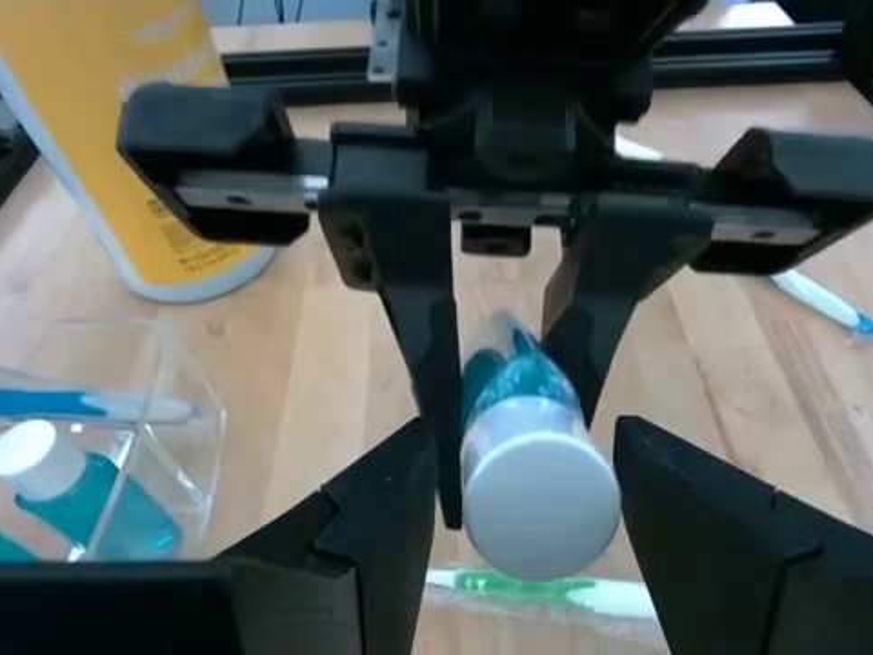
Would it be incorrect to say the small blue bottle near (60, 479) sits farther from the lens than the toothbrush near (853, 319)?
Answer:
yes
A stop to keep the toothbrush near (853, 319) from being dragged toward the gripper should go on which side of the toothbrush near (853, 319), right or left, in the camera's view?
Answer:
left
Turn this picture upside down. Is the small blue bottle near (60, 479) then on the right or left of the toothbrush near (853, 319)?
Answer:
right
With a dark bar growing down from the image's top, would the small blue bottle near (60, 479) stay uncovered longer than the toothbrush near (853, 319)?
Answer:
yes
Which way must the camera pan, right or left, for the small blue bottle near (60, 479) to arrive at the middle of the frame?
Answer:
left
